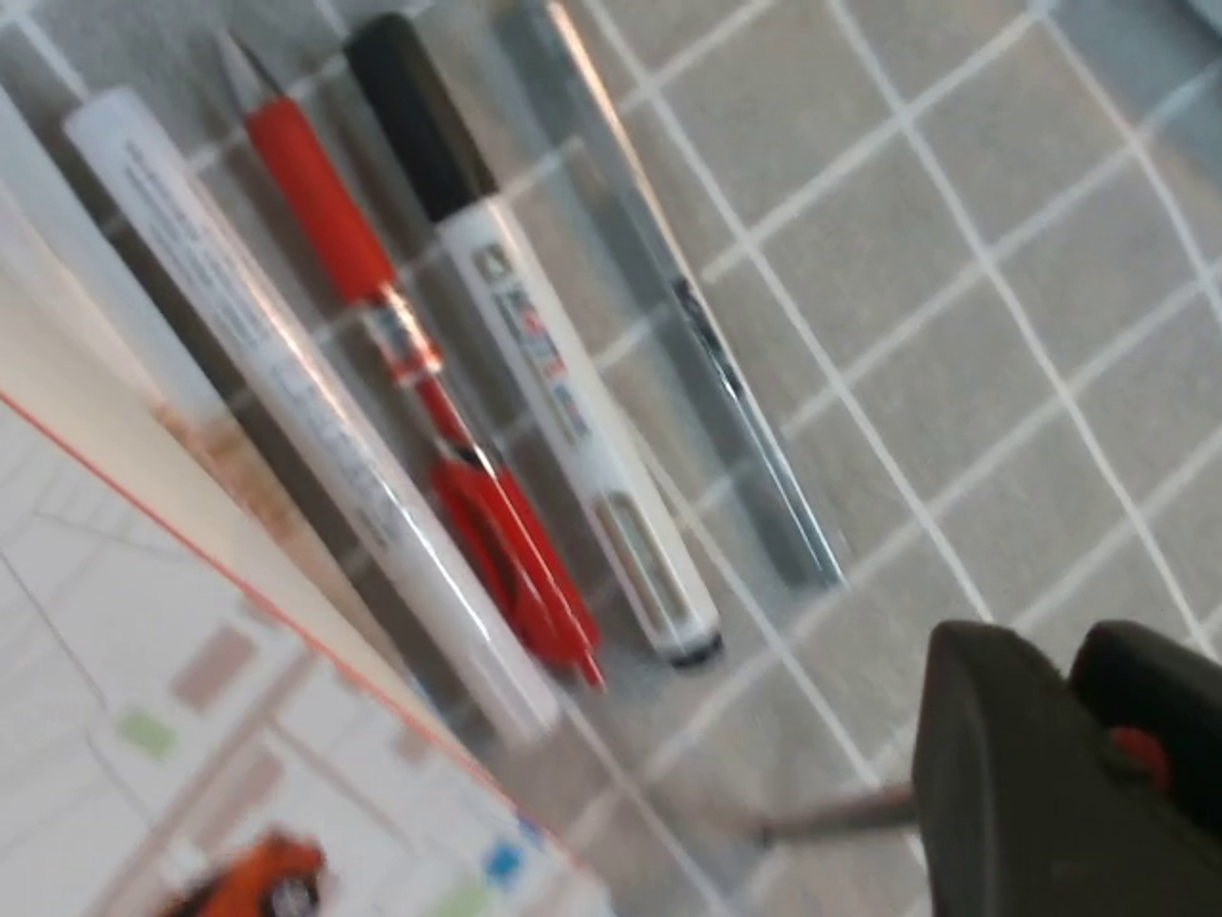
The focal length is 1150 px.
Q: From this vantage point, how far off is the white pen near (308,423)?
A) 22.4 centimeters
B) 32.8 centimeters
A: A) 22.4 centimeters
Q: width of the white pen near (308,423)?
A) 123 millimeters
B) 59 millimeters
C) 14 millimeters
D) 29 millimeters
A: C) 14 millimeters
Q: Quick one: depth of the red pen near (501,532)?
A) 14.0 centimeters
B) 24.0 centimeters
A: B) 24.0 centimeters
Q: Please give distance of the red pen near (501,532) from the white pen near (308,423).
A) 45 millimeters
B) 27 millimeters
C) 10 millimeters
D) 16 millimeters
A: A) 45 millimeters
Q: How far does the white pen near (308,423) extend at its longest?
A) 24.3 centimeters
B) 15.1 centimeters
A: B) 15.1 centimeters
